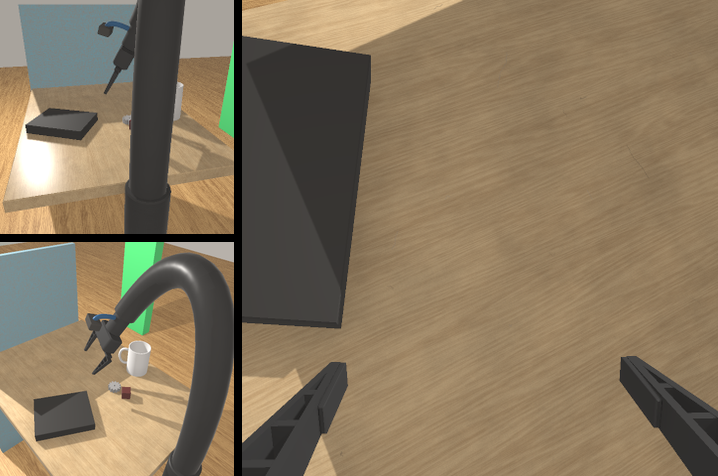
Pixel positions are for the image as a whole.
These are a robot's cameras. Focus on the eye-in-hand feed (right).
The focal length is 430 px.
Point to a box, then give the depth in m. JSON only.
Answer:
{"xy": [243, 176], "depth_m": 0.238}

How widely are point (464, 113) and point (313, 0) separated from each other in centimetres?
14.2

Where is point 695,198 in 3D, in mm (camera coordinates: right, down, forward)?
(162, -29, 339)

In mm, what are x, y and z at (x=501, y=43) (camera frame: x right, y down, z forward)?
(16, -152, 342)

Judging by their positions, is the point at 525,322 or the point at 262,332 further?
the point at 525,322

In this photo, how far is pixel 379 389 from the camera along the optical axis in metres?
0.249

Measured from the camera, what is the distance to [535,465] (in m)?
0.257

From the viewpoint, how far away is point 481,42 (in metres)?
0.339

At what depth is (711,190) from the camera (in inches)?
13.59

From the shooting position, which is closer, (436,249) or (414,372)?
(414,372)

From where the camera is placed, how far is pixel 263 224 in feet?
0.765

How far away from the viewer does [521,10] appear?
0.357 metres

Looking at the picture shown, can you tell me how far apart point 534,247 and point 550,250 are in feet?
0.037

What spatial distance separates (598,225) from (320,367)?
0.206 m

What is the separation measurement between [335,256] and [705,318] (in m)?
0.251

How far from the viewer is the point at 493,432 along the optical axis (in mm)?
257

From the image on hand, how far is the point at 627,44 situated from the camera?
0.371 metres

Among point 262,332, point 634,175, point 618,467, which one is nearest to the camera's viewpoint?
point 262,332
